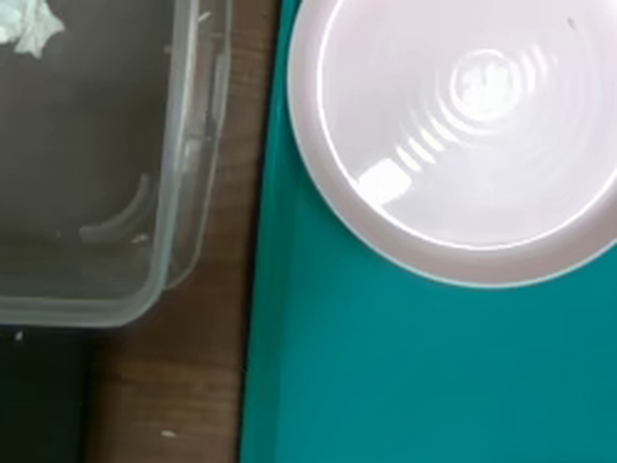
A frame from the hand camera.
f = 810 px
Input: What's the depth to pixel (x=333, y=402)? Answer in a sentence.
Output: Relative to the camera, pixel (x=333, y=402) sits at a depth of 38.6 cm.
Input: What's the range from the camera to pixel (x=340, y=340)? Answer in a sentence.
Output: The distance from the camera to pixel (x=340, y=340) comes out to 38.2 cm.
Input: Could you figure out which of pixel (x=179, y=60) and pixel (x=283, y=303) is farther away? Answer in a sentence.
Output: As for pixel (x=179, y=60) and pixel (x=283, y=303), the farther away is pixel (x=283, y=303).
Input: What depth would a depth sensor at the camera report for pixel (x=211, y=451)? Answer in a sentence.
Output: From the viewpoint of this photo, pixel (x=211, y=451) is 38.8 cm away.
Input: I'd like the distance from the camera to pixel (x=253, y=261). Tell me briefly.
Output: Looking through the camera, pixel (x=253, y=261) is about 38.0 cm away.
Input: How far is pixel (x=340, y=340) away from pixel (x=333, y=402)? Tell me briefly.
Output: Straight-line distance, pixel (x=340, y=340) to pixel (x=333, y=402): 2.9 cm.
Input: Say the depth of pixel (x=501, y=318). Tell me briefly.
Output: The distance between the lens and pixel (x=501, y=318) is 38.5 cm.
